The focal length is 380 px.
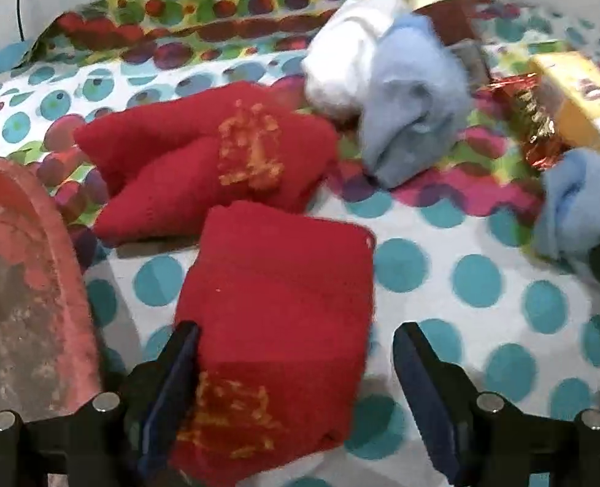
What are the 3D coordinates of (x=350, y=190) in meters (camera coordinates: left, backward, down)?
(-0.023, -0.169, -0.024)

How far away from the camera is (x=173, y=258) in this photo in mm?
160

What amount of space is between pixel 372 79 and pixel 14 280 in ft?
0.677

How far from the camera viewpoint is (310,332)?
104 mm

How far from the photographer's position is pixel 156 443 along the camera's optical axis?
0.070 metres

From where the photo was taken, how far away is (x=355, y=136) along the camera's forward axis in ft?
0.604

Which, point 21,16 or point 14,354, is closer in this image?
point 14,354

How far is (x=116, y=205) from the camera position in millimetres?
140

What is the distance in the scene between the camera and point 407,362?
101mm

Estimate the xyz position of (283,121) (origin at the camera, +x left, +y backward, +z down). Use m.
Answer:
(0.006, -0.137, -0.046)

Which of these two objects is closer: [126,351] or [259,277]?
[259,277]

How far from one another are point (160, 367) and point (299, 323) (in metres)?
0.040

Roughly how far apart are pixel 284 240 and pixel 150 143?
0.064 m

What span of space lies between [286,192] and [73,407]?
0.128 meters

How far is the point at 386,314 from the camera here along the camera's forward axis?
0.141 meters

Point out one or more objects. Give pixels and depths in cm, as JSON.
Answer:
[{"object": "red sock", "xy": [280, 324], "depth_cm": 10.3}]

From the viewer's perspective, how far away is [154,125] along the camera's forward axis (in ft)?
0.416

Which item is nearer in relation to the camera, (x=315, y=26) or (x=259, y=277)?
(x=259, y=277)
